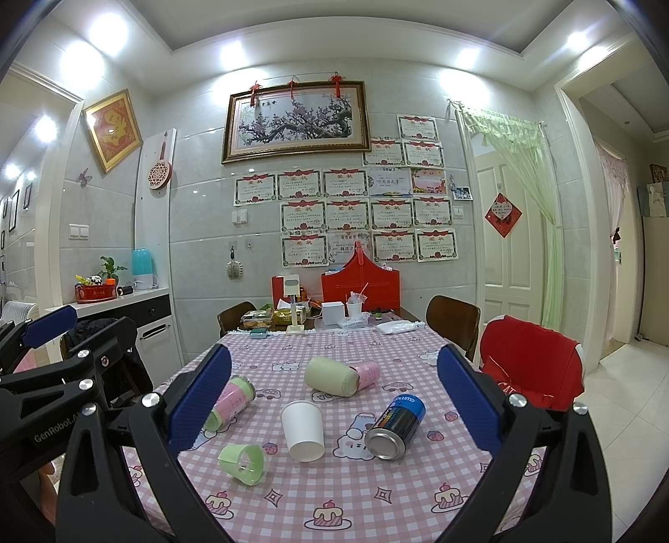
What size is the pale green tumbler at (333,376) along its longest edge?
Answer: 11.9 cm
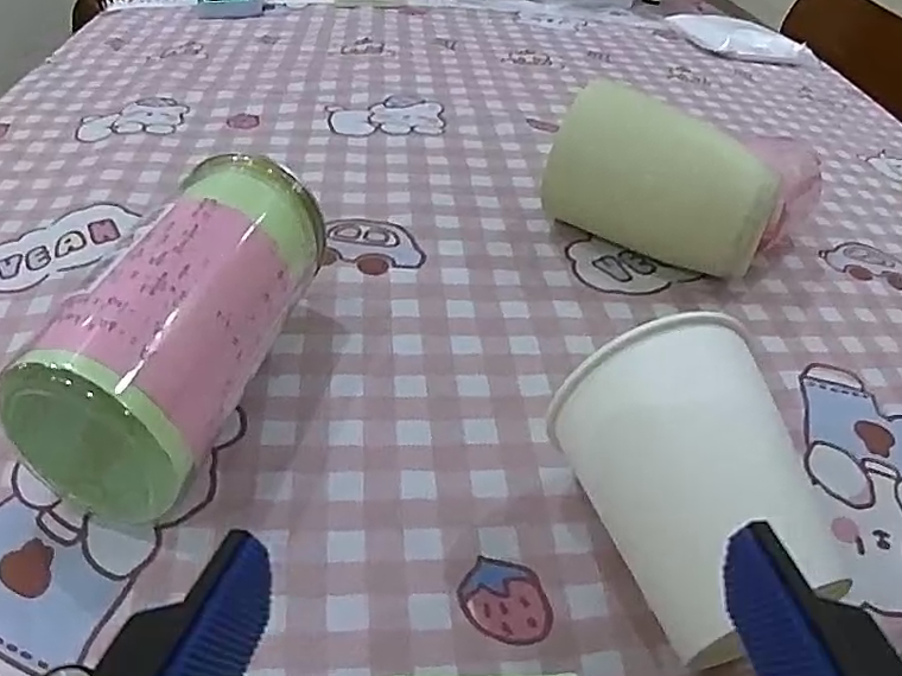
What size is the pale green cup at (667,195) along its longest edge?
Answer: 10.8 cm
